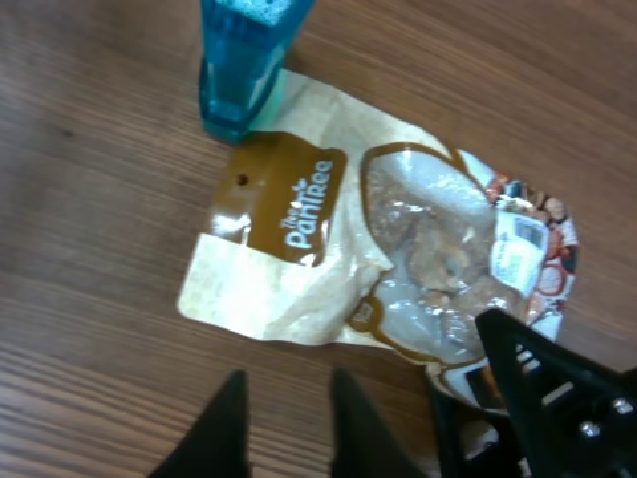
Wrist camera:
nearer of pixel x=493, y=145 and pixel x=579, y=383: pixel x=579, y=383
nearer of pixel x=45, y=120 and pixel x=325, y=453: pixel x=45, y=120
nearer of pixel x=47, y=240 and pixel x=345, y=36: pixel x=47, y=240
pixel x=47, y=240 to pixel x=345, y=36 straight line (inches): 8
